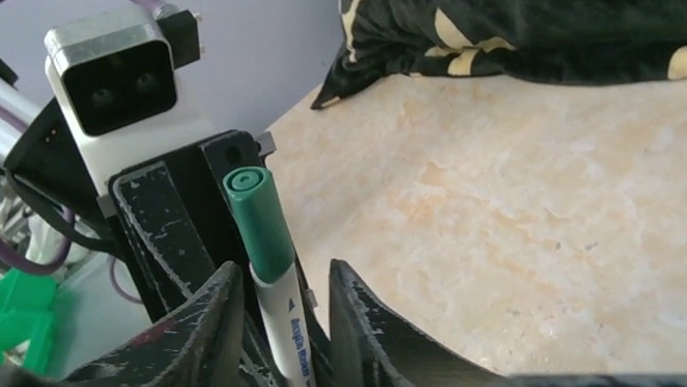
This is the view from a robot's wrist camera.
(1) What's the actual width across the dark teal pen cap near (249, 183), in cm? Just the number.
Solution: 1
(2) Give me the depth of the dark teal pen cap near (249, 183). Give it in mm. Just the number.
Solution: 123
